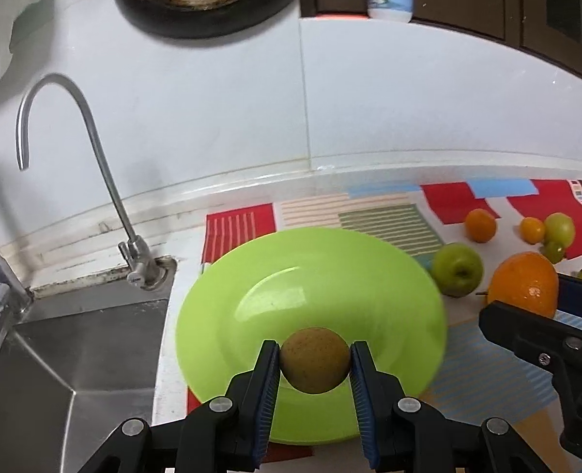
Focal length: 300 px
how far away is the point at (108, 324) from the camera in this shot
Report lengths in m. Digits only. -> 0.292
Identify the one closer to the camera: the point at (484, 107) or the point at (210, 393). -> point at (210, 393)
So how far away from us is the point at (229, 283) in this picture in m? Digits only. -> 0.272
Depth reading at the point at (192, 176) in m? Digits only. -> 0.374
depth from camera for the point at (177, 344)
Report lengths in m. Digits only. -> 0.214
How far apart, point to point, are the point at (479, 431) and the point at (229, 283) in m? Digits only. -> 0.242
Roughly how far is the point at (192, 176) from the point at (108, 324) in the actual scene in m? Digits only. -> 0.213
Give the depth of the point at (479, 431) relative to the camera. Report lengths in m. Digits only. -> 0.057
